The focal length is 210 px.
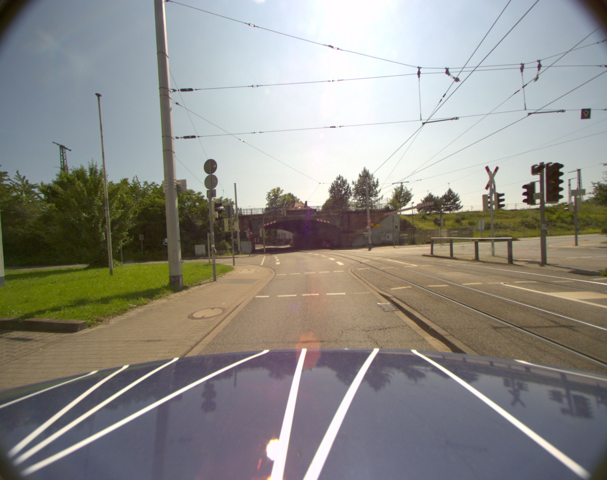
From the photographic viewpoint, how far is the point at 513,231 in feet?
125

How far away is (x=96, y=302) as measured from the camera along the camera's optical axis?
17.2 ft

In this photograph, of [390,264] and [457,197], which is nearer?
[390,264]

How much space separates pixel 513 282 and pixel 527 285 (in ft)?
1.28

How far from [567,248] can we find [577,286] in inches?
515

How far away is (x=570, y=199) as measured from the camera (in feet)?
45.0

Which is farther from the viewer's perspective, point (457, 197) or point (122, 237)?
point (457, 197)

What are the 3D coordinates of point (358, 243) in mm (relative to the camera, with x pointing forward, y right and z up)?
(34119, 8592, -245)

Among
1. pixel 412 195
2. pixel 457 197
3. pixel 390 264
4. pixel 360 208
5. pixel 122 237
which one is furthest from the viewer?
pixel 457 197

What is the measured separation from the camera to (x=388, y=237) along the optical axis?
32.1 meters

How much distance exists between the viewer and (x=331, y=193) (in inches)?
1671

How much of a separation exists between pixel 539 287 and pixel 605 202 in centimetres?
3925

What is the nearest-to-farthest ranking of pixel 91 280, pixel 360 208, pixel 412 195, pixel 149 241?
1. pixel 91 280
2. pixel 149 241
3. pixel 360 208
4. pixel 412 195

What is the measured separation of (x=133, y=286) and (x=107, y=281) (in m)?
1.58

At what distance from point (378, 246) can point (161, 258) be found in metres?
28.2

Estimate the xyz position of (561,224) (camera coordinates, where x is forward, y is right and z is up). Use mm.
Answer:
(39138, 47098, 3237)

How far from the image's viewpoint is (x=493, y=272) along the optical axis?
8102 millimetres

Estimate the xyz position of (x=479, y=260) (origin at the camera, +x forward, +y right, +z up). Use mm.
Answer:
(10137, 8324, -868)

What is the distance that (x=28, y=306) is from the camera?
4.75 metres

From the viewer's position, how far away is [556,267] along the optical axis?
801 centimetres

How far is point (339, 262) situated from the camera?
1424cm

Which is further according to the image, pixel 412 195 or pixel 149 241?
pixel 412 195

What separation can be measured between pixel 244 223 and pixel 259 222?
2428 mm
